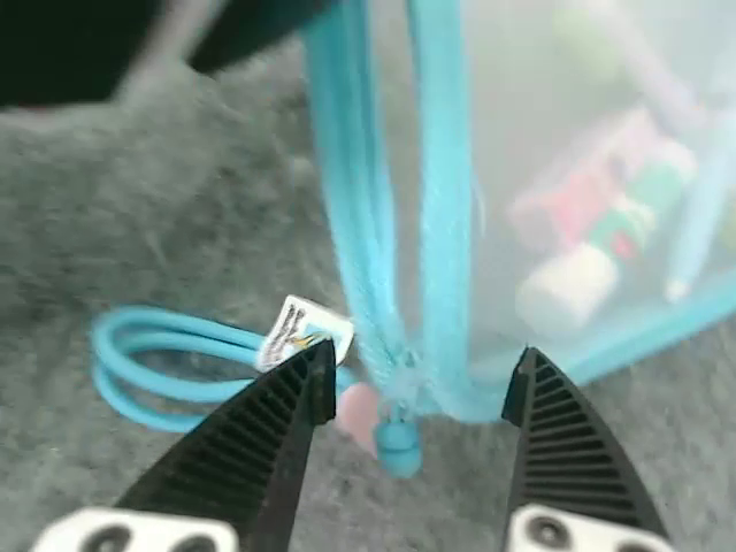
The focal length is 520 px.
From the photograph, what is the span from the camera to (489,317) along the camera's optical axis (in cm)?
20.4

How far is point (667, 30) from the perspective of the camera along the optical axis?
222mm

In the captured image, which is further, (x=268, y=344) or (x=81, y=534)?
(x=268, y=344)

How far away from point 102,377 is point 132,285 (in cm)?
3.2

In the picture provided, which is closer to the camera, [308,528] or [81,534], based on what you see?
[81,534]

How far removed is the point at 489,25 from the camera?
0.205 m

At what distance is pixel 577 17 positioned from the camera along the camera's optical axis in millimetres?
214

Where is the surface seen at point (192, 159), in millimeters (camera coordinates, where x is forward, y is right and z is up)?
(184, -66, 42)

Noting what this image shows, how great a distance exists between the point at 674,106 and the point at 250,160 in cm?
18.0

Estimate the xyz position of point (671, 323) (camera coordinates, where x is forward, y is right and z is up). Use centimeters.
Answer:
(21.6, 12.1, -2.0)

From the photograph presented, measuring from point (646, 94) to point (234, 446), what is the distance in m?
0.218

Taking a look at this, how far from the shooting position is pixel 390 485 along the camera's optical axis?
0.194 meters

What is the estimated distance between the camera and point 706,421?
221 mm

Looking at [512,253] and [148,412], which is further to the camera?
[512,253]

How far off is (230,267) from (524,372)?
0.367 ft

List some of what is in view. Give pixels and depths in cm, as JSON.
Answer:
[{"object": "white tag", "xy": [297, 335], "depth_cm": 18.9}]

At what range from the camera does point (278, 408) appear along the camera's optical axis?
10.7cm

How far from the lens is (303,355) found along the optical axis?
0.405 feet
